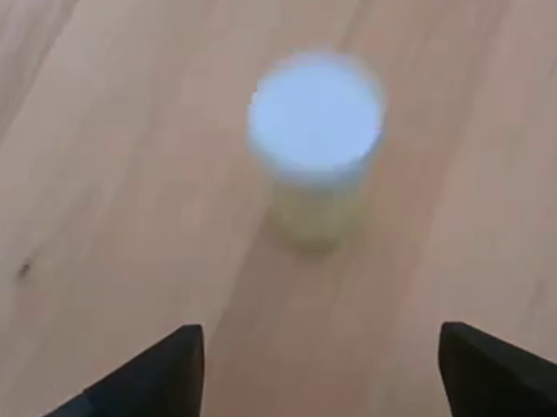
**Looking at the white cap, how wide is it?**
0.024 m

